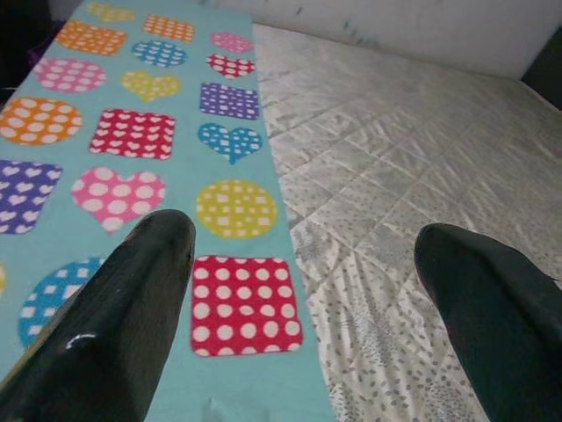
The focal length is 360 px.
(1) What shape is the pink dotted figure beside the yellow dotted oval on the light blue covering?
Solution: A heart
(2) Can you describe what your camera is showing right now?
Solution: Two dark gripper fingers are held over a surface covered partly by a light blue sheet with colorful polka-dotted shapes and partly by a pale, wrinkled patterned covering.
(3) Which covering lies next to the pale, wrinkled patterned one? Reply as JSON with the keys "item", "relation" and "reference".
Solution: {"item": "light blue covering with dotted shapes", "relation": "next to", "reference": "pale wrinkled patterned covering"}
(4) The spot at pixel (200,210) to the red dotted square located at (247,304), how far?
Solution: The 3D distance between the spot at pixel (200,210) and the red dotted square located at (247,304) comes to 0.170m.
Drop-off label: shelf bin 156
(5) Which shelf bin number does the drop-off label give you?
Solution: Bin 156
